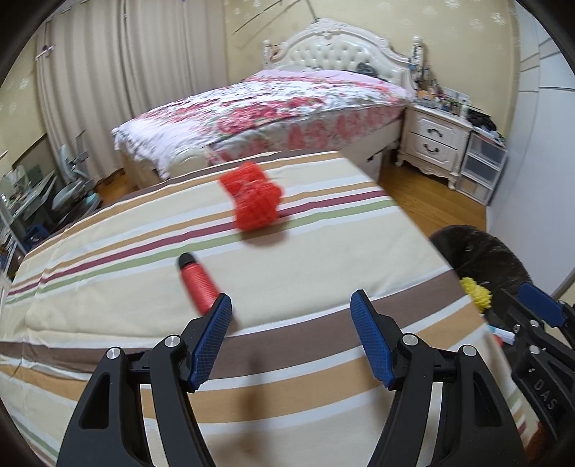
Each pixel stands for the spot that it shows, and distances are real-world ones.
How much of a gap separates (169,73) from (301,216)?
292.6 cm

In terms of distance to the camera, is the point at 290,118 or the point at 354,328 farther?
the point at 290,118

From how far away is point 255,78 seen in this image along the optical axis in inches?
73.11

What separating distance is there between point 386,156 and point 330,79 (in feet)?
2.471

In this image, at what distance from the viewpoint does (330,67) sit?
1.690m

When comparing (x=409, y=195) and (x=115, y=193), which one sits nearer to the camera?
(x=409, y=195)

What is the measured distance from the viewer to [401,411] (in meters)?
0.041

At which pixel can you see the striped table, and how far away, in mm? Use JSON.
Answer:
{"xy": [323, 230], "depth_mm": 208}

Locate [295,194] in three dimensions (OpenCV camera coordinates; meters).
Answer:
(0.005, -0.054, 0.251)

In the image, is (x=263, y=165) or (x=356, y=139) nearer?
(x=263, y=165)

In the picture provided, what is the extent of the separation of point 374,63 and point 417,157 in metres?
0.988

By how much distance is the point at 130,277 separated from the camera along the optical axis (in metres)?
0.182

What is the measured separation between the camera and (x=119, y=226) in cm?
24.3

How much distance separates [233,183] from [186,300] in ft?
0.370

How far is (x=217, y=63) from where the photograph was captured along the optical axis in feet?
6.999

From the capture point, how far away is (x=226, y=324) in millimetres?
107

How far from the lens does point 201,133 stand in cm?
47.6

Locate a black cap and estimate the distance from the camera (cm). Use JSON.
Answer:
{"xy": [186, 260], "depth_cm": 16.9}

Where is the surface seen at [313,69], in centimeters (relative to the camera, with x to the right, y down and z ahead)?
(22.8, -170.6, 169.2)

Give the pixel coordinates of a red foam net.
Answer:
[253, 199]
